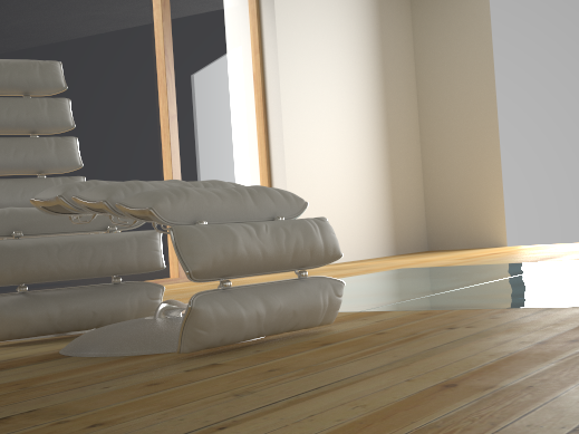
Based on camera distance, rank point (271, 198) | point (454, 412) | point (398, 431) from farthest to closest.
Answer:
point (271, 198) > point (454, 412) > point (398, 431)

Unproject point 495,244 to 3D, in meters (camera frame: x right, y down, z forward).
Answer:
(1.73, 0.24, 8.17)

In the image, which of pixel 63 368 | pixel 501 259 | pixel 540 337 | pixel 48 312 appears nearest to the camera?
pixel 540 337

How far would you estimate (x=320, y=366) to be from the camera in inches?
77.4

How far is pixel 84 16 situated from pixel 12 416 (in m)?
4.16

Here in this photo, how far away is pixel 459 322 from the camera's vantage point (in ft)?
8.36

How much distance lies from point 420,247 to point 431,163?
28.9 inches

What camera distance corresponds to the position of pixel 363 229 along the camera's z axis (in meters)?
7.62

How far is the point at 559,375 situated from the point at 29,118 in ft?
8.31

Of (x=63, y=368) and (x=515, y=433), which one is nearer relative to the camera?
(x=515, y=433)

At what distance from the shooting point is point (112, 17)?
18.8 feet

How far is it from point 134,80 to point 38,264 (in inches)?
121

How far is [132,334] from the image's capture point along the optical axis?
251cm

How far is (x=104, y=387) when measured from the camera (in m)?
1.93

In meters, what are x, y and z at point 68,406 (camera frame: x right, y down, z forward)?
(-0.37, 0.32, 1.74)

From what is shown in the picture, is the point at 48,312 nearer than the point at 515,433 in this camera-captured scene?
No

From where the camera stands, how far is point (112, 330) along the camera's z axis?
8.43ft

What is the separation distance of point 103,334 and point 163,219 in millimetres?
410

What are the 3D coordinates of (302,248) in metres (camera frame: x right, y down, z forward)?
(0.04, 0.08, 2.50)

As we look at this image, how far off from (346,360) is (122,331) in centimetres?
74

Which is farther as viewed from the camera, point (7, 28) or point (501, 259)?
point (501, 259)

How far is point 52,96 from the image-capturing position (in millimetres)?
5317

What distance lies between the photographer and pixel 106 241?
3.02 metres
